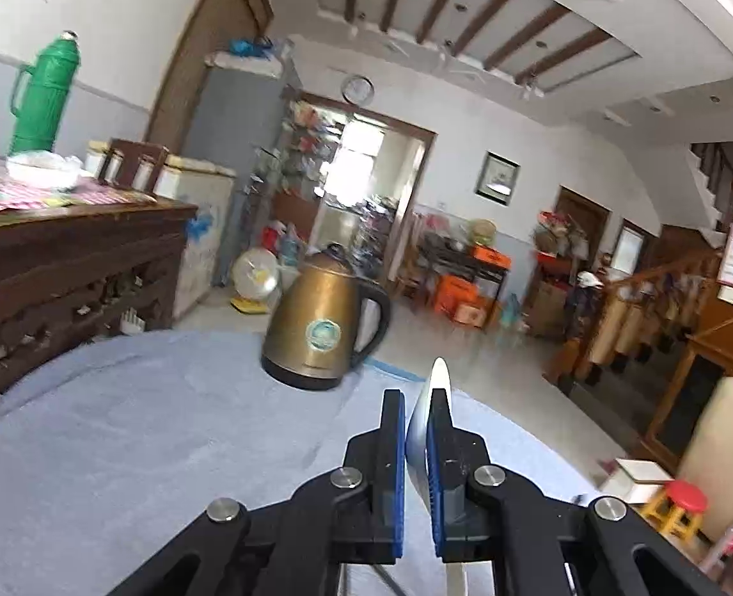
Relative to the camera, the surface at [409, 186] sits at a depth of 4.457 meters.
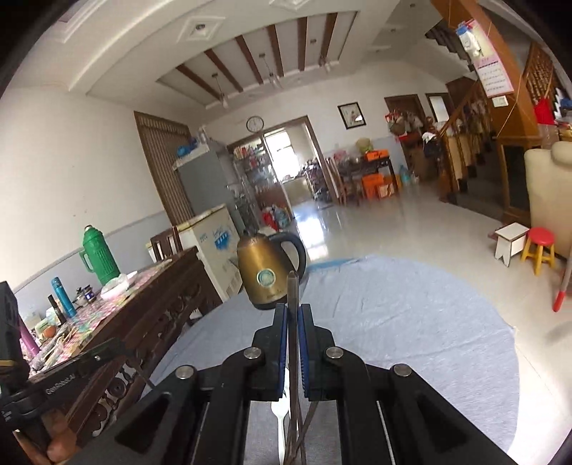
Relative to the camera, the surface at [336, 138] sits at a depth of 3.933 meters.
